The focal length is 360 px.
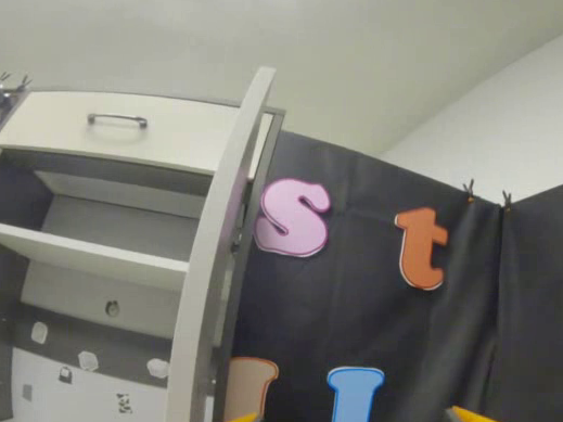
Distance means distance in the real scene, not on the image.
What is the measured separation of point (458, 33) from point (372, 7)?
0.405 meters

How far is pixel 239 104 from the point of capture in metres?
0.613

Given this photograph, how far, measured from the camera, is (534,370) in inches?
24.59

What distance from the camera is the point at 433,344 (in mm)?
808

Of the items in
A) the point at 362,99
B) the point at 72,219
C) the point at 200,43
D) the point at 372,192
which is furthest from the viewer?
the point at 362,99

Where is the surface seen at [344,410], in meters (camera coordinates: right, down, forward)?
(0.137, 0.549, 0.708)

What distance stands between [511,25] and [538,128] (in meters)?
0.595

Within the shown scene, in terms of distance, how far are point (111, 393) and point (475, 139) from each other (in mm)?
1739

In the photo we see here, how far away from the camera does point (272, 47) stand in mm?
1612

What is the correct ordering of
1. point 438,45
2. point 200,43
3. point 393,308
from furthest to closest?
point 200,43 → point 438,45 → point 393,308

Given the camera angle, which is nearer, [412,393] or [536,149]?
[412,393]

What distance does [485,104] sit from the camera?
1433 millimetres

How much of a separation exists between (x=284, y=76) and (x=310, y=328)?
155.3 centimetres

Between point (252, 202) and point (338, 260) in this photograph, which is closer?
point (252, 202)

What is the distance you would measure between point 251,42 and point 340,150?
100.4cm

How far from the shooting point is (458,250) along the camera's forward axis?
37.05 inches

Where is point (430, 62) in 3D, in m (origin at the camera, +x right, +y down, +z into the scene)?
(0.681, -0.880, 1.488)

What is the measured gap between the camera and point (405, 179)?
1.047 meters

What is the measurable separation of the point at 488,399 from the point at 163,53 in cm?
227.6

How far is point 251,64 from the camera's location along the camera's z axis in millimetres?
1744

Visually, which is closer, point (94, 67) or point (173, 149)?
point (173, 149)

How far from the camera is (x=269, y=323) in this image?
77.4 centimetres

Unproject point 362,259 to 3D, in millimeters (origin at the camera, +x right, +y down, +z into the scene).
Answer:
(210, 142, 874)
